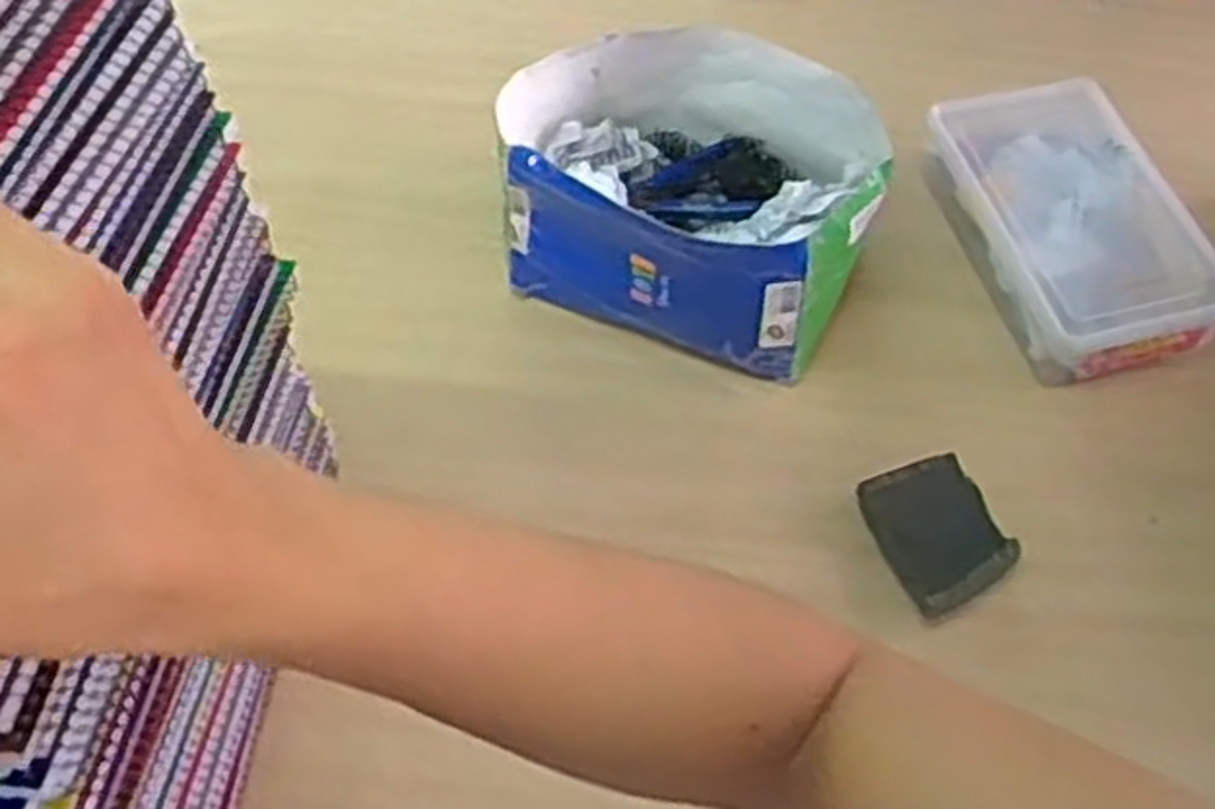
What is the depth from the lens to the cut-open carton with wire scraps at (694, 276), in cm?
84.2
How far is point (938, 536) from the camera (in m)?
0.736
